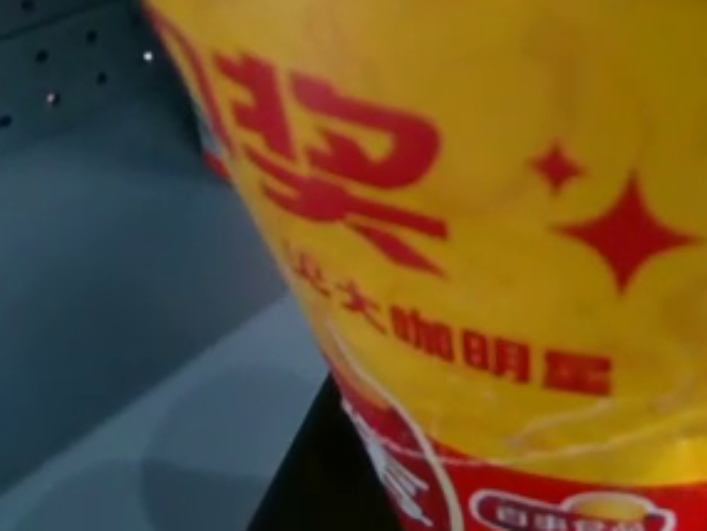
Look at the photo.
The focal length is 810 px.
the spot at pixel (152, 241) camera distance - 36.5 cm
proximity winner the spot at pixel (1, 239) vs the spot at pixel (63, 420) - the spot at pixel (63, 420)
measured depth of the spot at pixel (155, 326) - 33.6 cm
